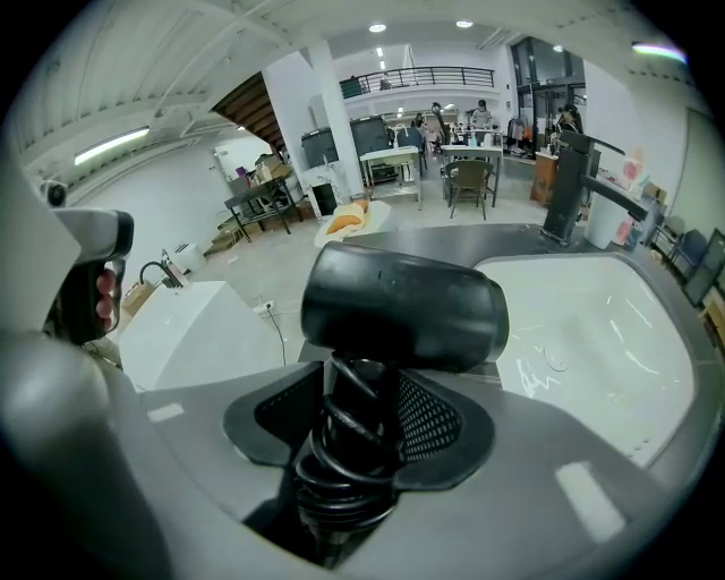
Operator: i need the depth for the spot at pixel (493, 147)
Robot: 145.7 centimeters
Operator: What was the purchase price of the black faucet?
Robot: The price of the faucet cannot be determined from the photograph.
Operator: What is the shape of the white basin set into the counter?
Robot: Roughly rectangular with rounded corners.
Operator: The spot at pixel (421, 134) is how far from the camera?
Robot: 212.8 centimeters
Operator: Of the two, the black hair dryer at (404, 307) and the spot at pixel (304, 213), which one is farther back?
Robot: the spot at pixel (304, 213)
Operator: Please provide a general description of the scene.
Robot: The wide-angle view shows a dark counter with a white basin, a black faucet and a black, coiled-cord appliance resting in a holder. Beyond it is a bright, spacious indoor workspace with tables, chairs and several people in the background. A railed upper level is visible towards the rear of the room.
